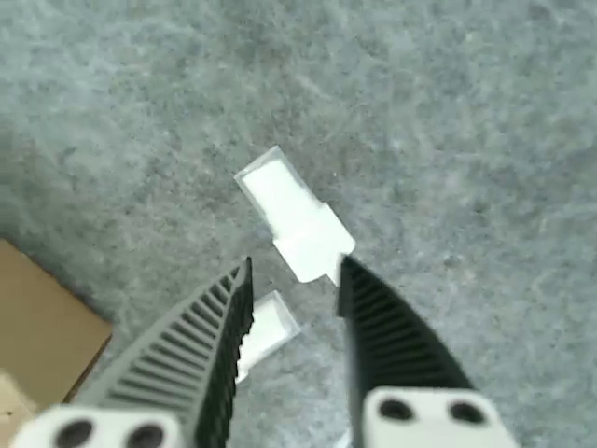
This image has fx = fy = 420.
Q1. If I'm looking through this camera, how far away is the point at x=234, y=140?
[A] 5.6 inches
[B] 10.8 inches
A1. A

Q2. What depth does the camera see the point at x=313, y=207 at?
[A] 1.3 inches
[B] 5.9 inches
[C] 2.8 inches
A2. B

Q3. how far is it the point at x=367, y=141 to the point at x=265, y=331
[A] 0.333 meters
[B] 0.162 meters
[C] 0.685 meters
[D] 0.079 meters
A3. D

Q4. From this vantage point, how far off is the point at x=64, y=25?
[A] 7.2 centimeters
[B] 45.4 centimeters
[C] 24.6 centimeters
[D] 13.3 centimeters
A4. D

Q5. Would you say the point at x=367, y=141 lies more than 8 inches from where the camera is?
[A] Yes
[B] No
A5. B

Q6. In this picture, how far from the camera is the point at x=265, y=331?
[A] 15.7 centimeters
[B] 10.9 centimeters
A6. A

